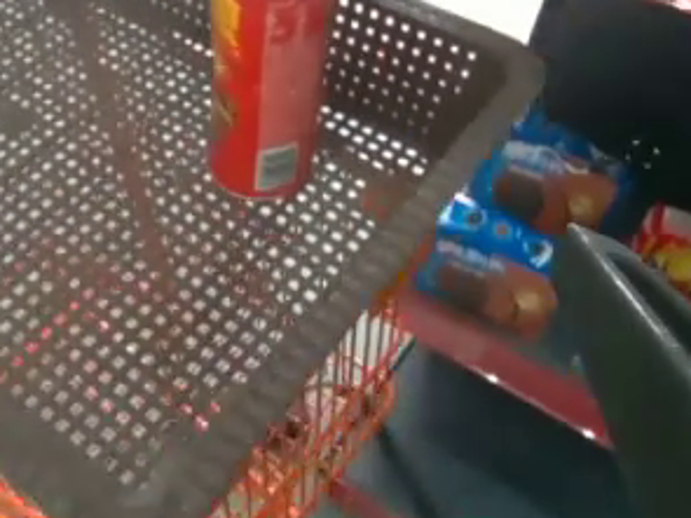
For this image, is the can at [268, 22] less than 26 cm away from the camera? No
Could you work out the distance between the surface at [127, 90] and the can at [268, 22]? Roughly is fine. approx 19 cm
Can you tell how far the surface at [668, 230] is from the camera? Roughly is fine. 78 cm.
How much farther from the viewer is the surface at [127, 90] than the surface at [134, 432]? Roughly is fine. 14 cm, approximately.
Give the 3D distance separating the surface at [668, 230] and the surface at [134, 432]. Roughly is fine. Straight line: 58 cm.
